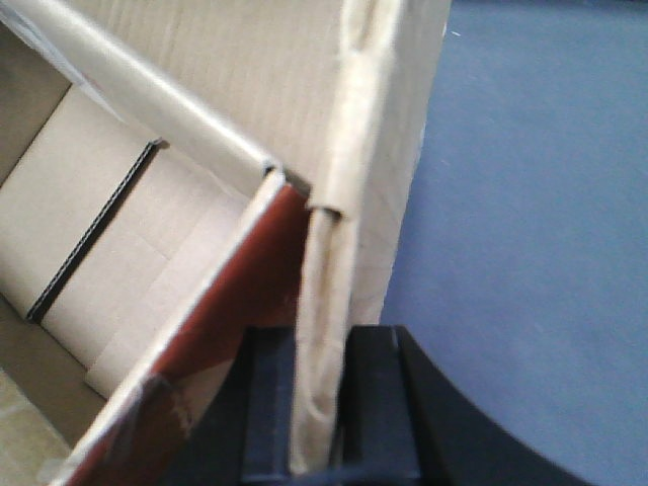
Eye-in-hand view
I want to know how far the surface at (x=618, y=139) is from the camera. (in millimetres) 565 mm
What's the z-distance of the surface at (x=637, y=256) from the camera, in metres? 0.531 m
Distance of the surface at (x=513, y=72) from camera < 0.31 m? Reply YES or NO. NO
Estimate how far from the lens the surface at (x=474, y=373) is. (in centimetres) 48.4 cm
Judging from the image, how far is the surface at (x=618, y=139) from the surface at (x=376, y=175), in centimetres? 56.3 cm
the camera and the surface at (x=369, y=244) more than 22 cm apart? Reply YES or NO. NO
